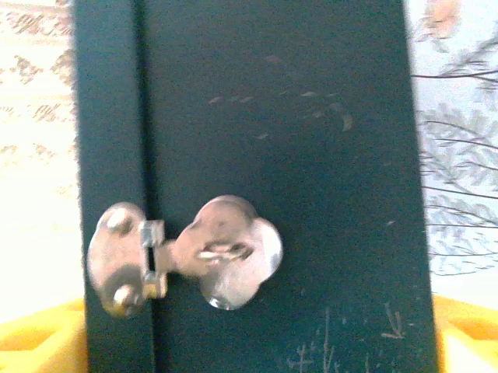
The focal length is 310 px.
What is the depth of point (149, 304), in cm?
6.4
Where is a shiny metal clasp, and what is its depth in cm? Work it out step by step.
Location: (229, 248)
Opposite edges: (87, 262), (282, 249)
Span in the image = sqrt((282 - 87)^2 + (262 - 249)^2) = 195 px
Real span ≈ 4.1 cm
Depth = focal length * real span / span in the image = 310 * 4.1 / 195 = 6.5 cm
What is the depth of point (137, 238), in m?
0.063
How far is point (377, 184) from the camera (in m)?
0.064
